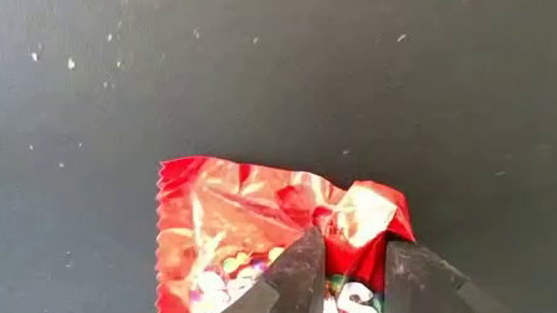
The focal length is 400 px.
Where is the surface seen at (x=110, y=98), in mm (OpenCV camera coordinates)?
(-47, -16, 119)

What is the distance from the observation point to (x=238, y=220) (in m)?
0.109

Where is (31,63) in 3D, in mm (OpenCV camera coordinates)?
(-69, -26, 121)

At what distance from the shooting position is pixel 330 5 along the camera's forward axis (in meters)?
0.106

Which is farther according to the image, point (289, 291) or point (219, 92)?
point (219, 92)

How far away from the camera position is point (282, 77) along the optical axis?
11.1 cm

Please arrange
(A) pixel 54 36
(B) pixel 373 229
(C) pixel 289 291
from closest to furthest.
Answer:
1. (C) pixel 289 291
2. (B) pixel 373 229
3. (A) pixel 54 36

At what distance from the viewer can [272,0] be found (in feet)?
0.356

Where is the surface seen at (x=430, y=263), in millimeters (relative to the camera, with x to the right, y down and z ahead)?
(31, 22, 78)

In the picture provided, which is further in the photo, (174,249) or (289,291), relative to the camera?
(174,249)

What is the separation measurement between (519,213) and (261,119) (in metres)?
0.077

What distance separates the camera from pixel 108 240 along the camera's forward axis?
12.6 cm

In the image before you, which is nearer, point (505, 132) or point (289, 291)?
point (289, 291)

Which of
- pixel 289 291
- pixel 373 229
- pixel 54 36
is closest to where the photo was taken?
pixel 289 291

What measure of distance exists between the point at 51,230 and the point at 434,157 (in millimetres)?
117

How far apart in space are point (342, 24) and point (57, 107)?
0.084 meters

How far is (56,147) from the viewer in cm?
12.4

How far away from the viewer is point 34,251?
131mm

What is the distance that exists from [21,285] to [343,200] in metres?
0.107

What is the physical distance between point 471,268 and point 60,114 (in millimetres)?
127

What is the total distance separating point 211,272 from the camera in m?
0.109

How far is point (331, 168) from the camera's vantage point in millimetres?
113

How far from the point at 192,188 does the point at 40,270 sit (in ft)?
0.198
